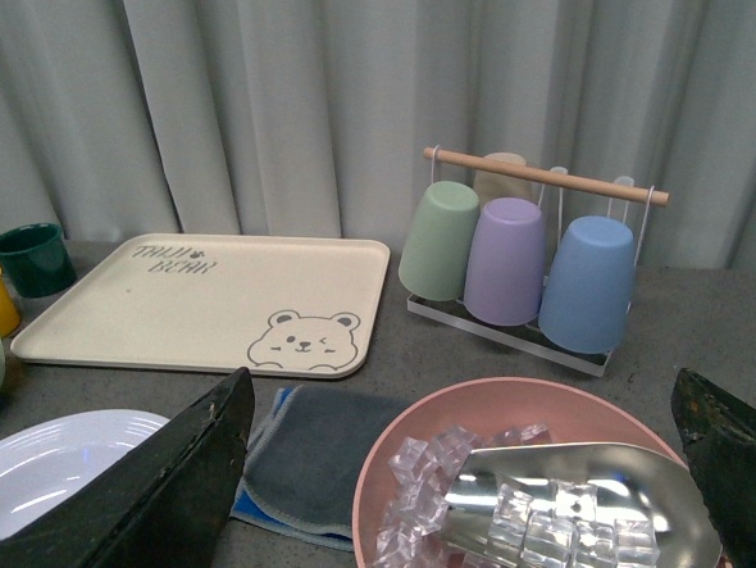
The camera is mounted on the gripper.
If you compare how far the shiny metal scoop located at (642, 485) and the pink bowl located at (488, 407) are from the gripper's fingertips, which one is farther? Answer: the pink bowl
in the image, relative to the plate located at (49, 459), is the shiny metal scoop located at (642, 485) left or right? Answer: right
Picture the gripper moving 110 mm forward the way it points: would its fingertips end up past the plate located at (49, 459)? Reply YES or NO. Answer: NO
